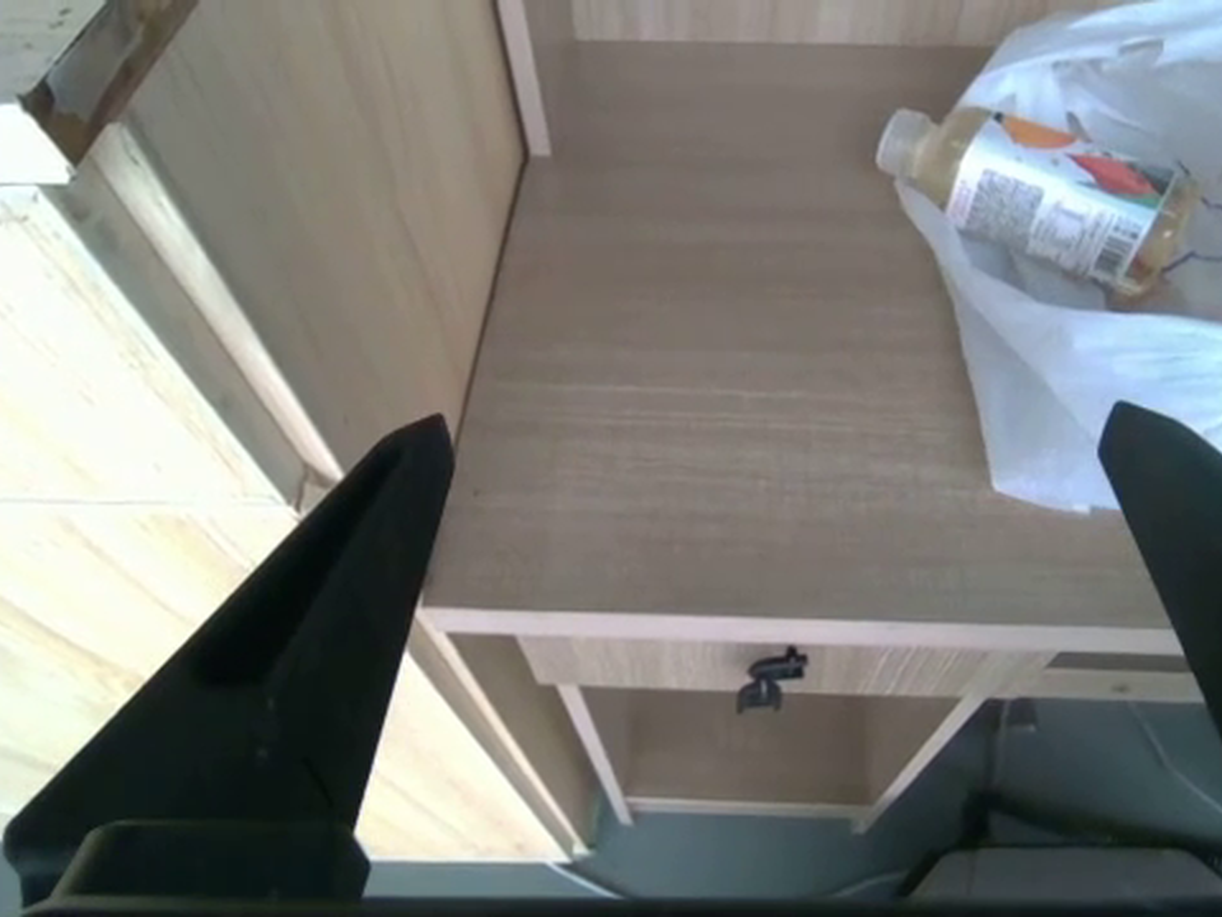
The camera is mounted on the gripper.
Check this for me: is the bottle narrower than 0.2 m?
yes
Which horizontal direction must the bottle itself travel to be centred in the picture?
left
